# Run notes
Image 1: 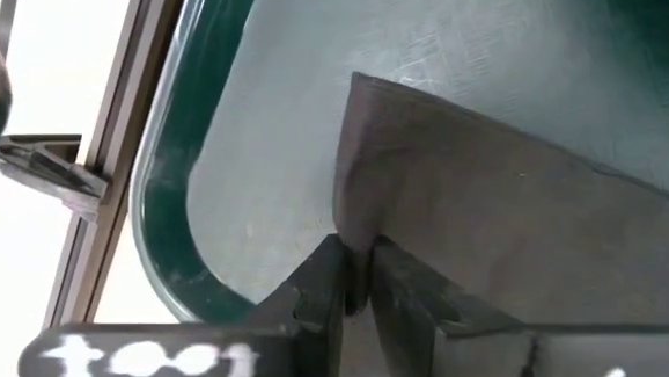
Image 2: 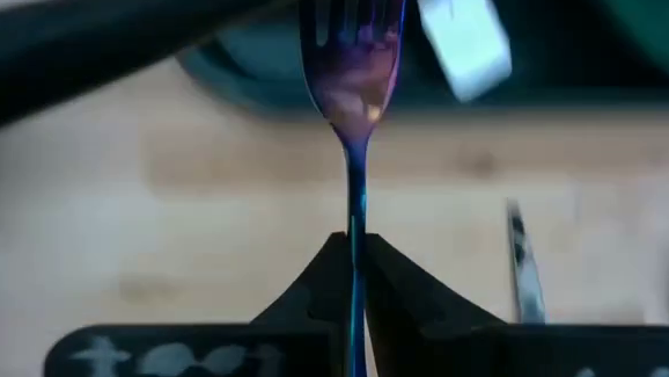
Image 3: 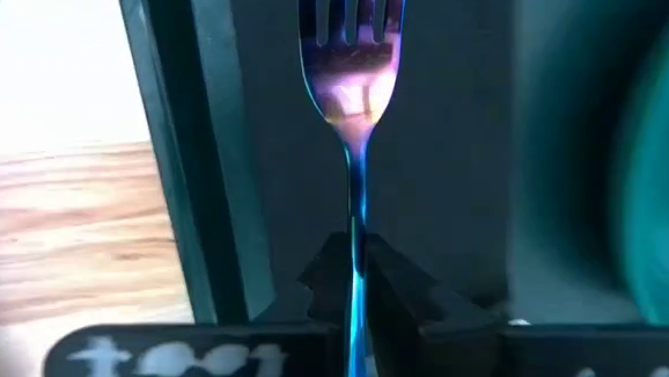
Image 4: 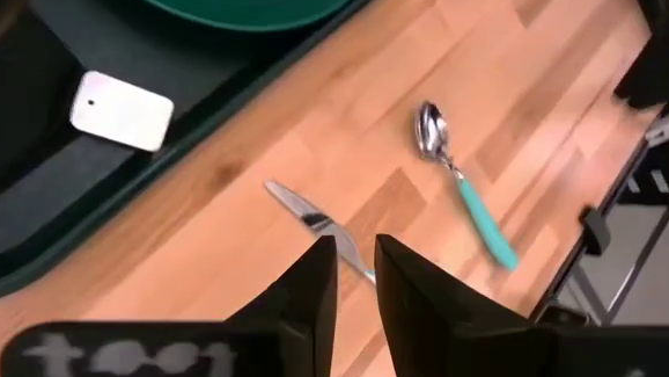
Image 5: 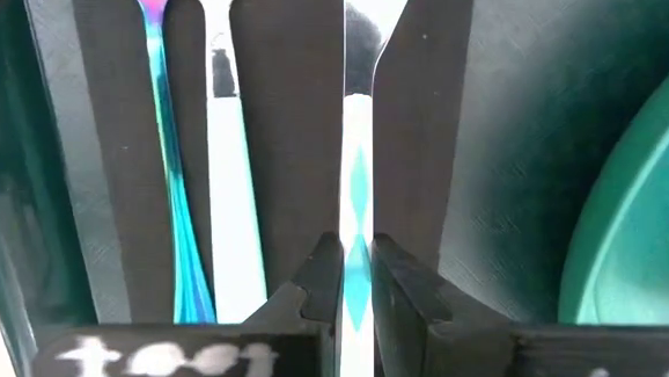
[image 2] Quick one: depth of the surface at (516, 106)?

around 20.5 cm

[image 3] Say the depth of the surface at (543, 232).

around 20.9 cm

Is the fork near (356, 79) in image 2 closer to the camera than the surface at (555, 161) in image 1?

yes

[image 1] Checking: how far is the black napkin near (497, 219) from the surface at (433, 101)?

around 5.0 cm

